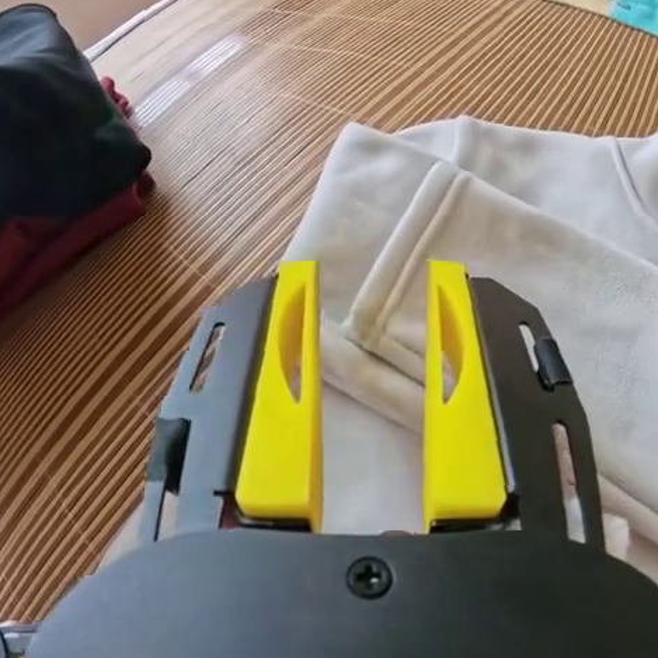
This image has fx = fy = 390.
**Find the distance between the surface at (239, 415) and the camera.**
7.8 centimetres

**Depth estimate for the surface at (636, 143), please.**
19.6 centimetres

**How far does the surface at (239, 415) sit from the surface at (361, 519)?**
11.7 centimetres

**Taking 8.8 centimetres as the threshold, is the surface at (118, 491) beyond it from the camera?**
Yes

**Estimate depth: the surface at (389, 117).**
29.1 centimetres

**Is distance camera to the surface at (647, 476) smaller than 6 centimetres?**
No

